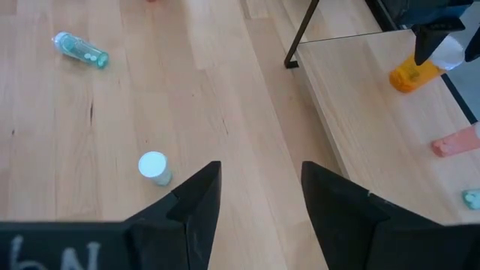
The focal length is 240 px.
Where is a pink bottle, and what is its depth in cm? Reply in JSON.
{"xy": [454, 142], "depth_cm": 27.5}
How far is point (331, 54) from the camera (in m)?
0.334
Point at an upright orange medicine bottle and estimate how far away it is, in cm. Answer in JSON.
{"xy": [409, 75], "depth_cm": 30.7}
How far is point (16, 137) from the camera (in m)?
0.290
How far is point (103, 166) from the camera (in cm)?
29.0
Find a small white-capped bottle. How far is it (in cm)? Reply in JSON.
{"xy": [154, 166], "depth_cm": 23.7}
